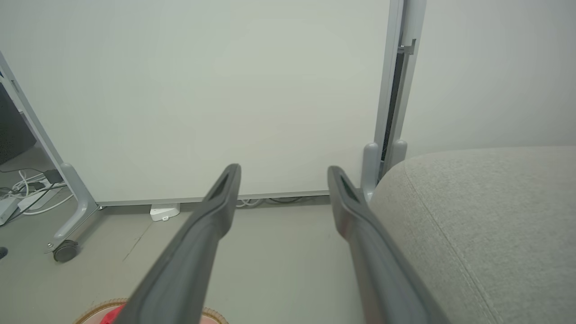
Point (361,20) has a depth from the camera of 46.9 centimeters.
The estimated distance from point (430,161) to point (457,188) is 7.8 centimeters.
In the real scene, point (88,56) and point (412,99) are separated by 80.7 centimeters, point to point.
